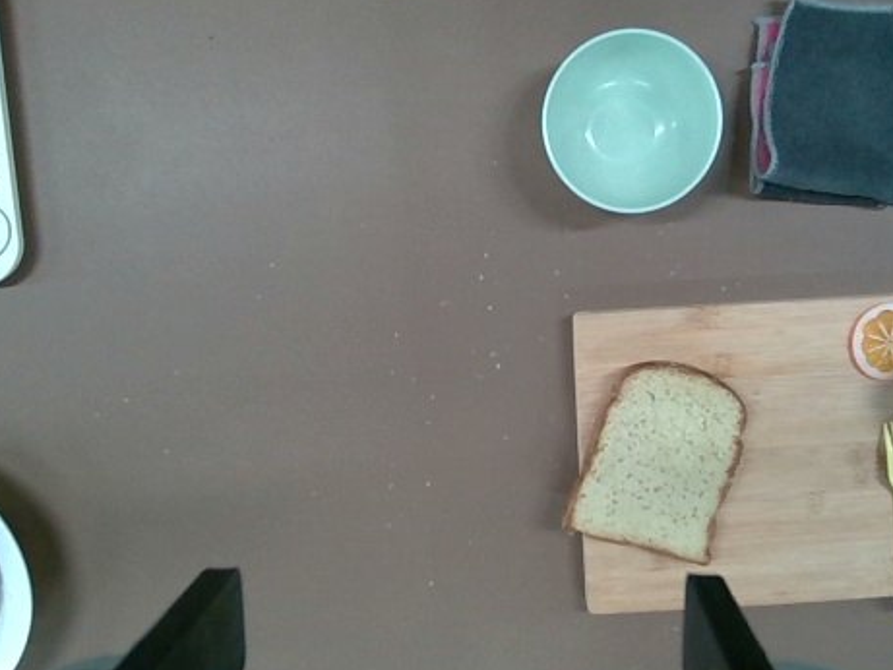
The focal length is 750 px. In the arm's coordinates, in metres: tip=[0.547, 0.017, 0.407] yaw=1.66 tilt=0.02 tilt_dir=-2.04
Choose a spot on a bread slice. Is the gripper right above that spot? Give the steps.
Bread slice: at (667, 442)
Going straight down, the gripper lands at: (509, 339)
Offset right in the image ≈ 0.116 m
Offset up in the image ≈ -0.075 m
Image right, in the arm's axes = (cos(yaw), sin(yaw)) = (cos(1.66), sin(1.66)) = (-0.089, 0.996)
Image up, in the arm's axes = (-sin(yaw), cos(yaw)) = (-0.996, -0.089)
Move = offset right × image right + offset up × image up = 0.116 × (-0.089, 0.996) + (-0.075) × (-0.996, -0.089) = (0.064, 0.122) m
Target = tip + move = (0.547, 0.017) + (0.064, 0.122) = (0.611, 0.139) m
Distance to move = √(0.064² + 0.122²) = 0.138 m
Lined up (within 0.02 m)? 0.138 ≥ 0.02, so no
